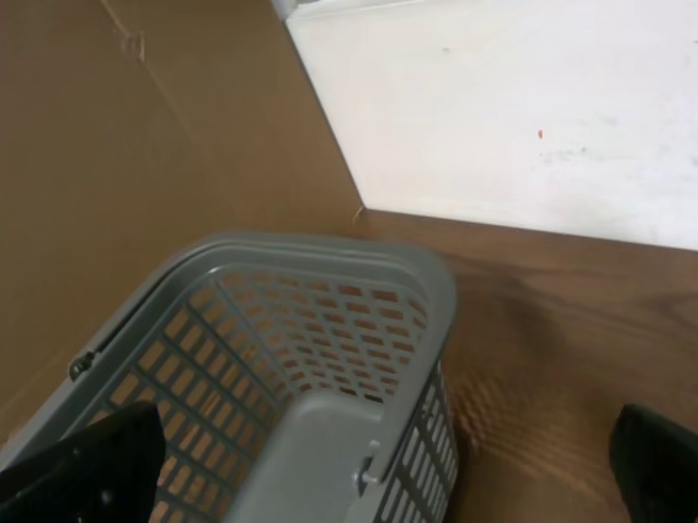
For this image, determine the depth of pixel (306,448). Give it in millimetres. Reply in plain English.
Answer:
Pixel (306,448) is at a depth of 565mm.
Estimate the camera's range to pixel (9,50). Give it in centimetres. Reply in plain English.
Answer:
The distance between the lens and pixel (9,50) is 44.0cm.
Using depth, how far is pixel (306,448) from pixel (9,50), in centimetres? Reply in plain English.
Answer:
Pixel (9,50) lies at a distance from pixel (306,448) of about 49.8cm.
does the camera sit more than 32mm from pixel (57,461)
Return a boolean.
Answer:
true
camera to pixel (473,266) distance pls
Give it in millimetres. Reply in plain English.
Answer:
In camera coordinates, pixel (473,266) has a depth of 700mm.
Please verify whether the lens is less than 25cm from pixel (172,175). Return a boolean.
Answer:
false
